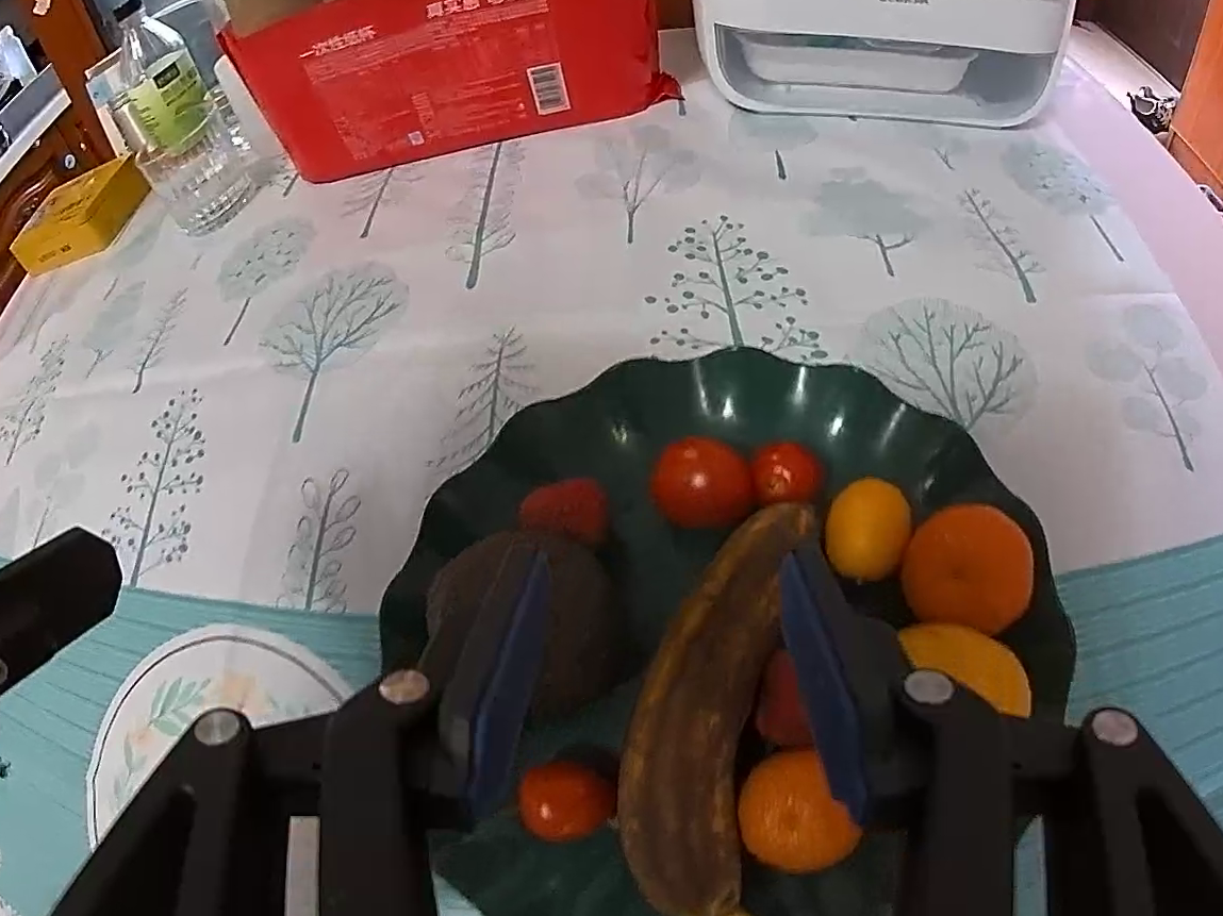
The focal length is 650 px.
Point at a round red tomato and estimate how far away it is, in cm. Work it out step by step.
Pixel: (699, 484)
Endpoints: (649, 483), (750, 483)
Size in the image = 750 − 649 = 101 px
True size ≈ 3.6 cm
Depth = focal length × true size / size in the image = 650 × 3.6 / 101 = 23.2 cm
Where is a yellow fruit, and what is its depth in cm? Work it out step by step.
Pixel: (864, 542)
Endpoints: (850, 578), (883, 480)
Size in the image = √((883 − 850)² + (578 − 480)²) = 103 px
True size ≈ 3.6 cm
Depth = focal length × true size / size in the image = 650 × 3.6 / 103 = 22.7 cm
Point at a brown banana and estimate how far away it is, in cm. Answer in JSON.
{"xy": [705, 671], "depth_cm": 17.7}
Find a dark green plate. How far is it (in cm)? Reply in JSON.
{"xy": [563, 901], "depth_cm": 15.5}
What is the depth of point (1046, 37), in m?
0.32
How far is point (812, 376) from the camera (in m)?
0.26
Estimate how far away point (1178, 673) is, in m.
0.18
